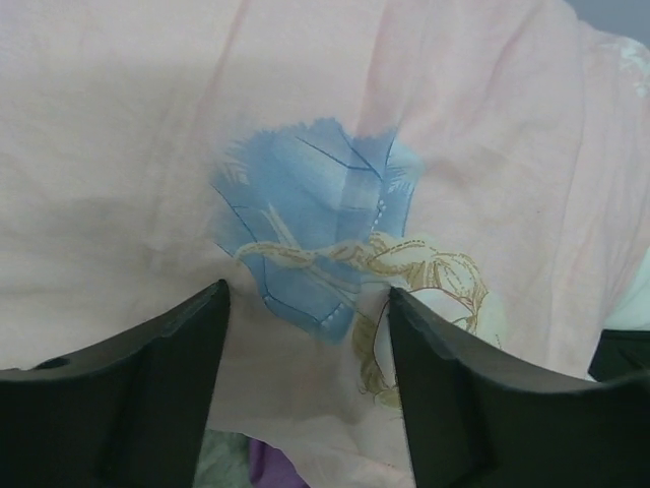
Q: Guess how far the pink pillowcase @ x=477, y=133 is from the lens. Report lengths in metres.
A: 0.153
Q: I want to know how far point x=63, y=72 is from the camera. Report lengths in metres.
A: 0.125
Q: Is point x=303, y=77 farther from the camera than point x=115, y=436, or is it the other way around?
A: point x=303, y=77
Q: Next, the distance between the pink pillowcase @ x=477, y=133 and point x=63, y=72. Report lengths in metres.
A: 0.146
Q: Depth-wise, point x=444, y=401 or point x=647, y=220: which comes first?
A: point x=444, y=401
